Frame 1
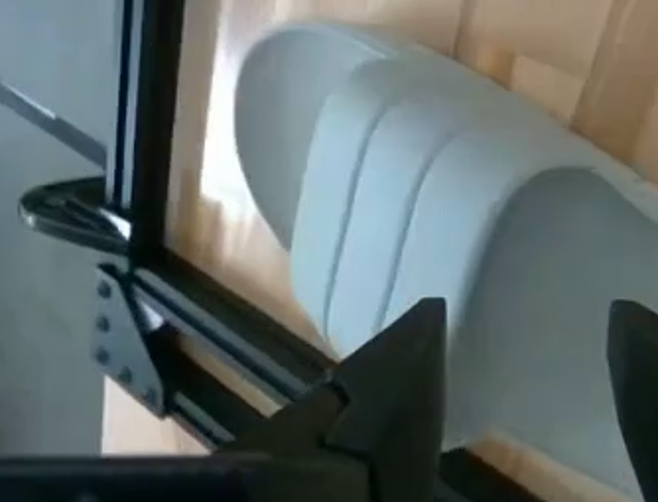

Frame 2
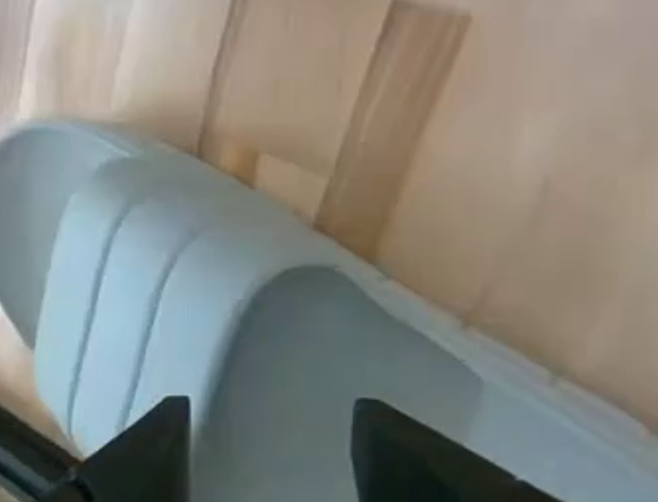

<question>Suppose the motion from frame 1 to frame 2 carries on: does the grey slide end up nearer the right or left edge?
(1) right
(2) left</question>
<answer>(2)</answer>
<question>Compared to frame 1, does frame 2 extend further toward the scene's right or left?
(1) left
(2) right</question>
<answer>(2)</answer>
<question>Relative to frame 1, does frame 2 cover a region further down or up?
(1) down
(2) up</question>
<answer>(2)</answer>
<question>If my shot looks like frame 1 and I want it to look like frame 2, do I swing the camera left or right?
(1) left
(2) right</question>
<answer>(2)</answer>
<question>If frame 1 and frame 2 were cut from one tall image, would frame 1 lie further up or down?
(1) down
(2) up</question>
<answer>(1)</answer>
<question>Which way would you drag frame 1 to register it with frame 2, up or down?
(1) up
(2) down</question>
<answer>(2)</answer>
